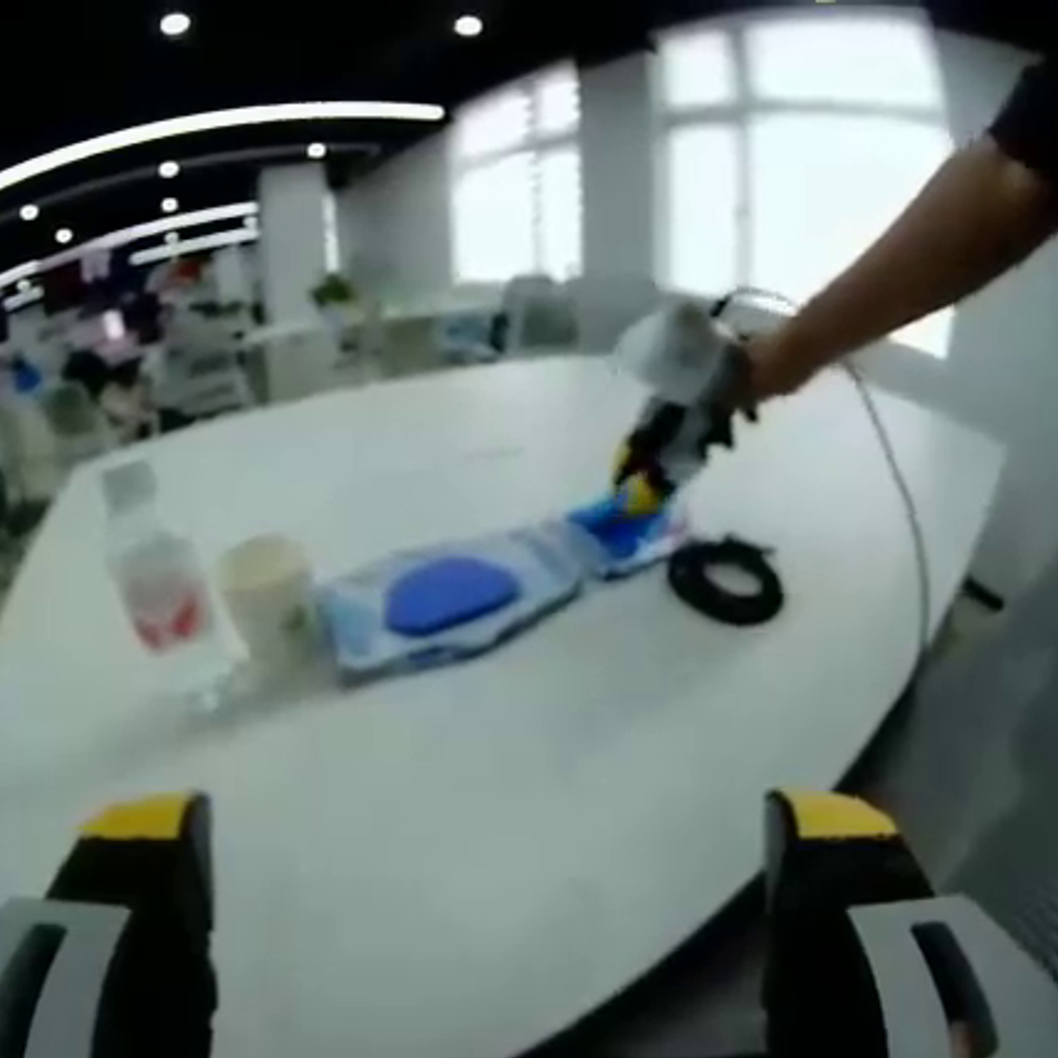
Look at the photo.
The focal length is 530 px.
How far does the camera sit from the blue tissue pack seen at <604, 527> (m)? Its depth is about 0.472 m.
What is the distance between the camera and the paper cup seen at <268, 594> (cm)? Roughly 31.3 cm.
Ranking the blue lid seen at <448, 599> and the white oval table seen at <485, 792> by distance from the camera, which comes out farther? The more distant is the blue lid.
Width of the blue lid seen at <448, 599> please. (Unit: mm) It measures about 105 mm.
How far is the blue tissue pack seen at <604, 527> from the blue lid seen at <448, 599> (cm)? Approximately 16.6 cm.
